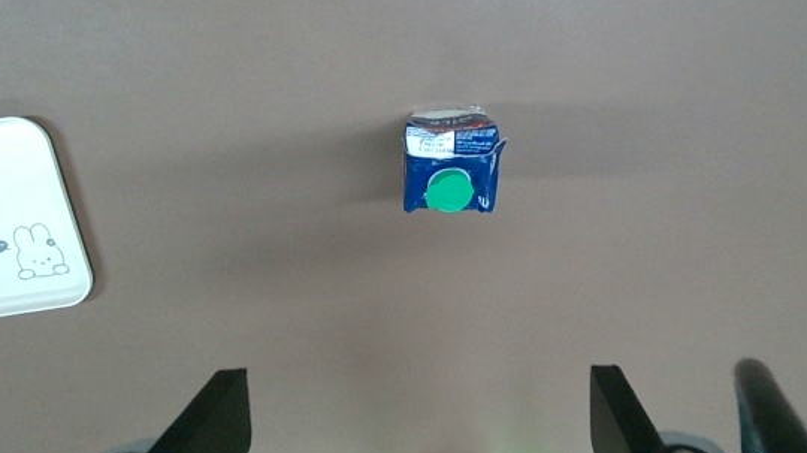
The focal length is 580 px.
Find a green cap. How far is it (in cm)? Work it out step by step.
Pixel: (449, 193)
Edge pixels: (426, 189), (472, 189)
Span in pixels = 472 - 426 = 46 px
Actual span ≈ 3.4 cm
Distance = focal length · actual span / span in pixels = 580 · 3.4 / 46 = 42.9 cm
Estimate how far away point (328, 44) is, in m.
0.600
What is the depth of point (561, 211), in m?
0.638
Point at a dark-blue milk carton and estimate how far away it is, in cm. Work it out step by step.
Pixel: (452, 144)
Edge pixels: (405, 159), (498, 159)
Span in pixels = 498 - 405 = 93 px
Actual span ≈ 6.8 cm
Distance = focal length · actual span / span in pixels = 580 · 6.8 / 93 = 42.4 cm
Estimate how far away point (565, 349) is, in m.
0.676
